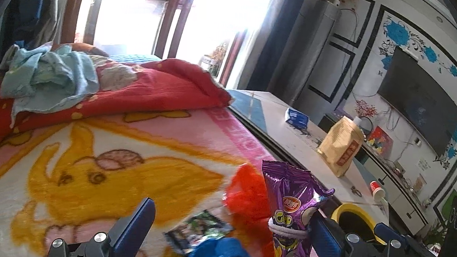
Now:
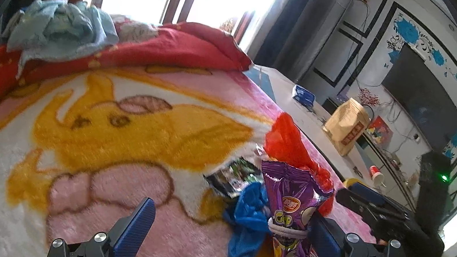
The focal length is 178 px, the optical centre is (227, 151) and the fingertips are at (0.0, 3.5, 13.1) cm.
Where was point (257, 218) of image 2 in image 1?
out of view
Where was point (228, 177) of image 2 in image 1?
[186, 234]
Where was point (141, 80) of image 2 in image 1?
[118, 131]
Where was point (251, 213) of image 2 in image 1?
out of view
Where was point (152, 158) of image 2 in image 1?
[122, 214]
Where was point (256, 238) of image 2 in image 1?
out of view
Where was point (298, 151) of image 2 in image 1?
[261, 202]
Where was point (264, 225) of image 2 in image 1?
out of view
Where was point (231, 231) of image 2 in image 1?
out of view
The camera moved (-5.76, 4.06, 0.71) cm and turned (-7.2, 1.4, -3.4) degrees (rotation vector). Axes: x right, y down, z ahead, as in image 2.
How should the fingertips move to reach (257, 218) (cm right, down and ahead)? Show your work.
In image 1: out of view, so can't triangulate
Estimated depth ≈ 15.4 cm
Right of the camera ≈ 2.8 cm
Down from the camera ≈ 6.1 cm
Offset = (right, down, depth) − fingertips = (2.8, 6.1, 15.4) − (0.0, 3.5, 13.1) = (2.8, 2.6, 2.3) cm
Between the fingers? no
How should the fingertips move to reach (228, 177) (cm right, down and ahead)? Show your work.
In image 1: (186, 234)
Lens distortion: too large to triangulate
Estimated depth ≈ 18.7 cm
Right of the camera = (x − centre x) × depth / focal length = (228 − 227) × 18.7 / 178 = 0.1 cm
Down from the camera = (y − centre y) × depth / focal length = (177 − 151) × 18.7 / 178 = 2.7 cm
Offset = (right, down, depth) − fingertips = (0.1, 2.7, 18.7) − (0.0, 3.5, 13.1) = (0.1, -0.8, 5.6) cm
Between the fingers? no
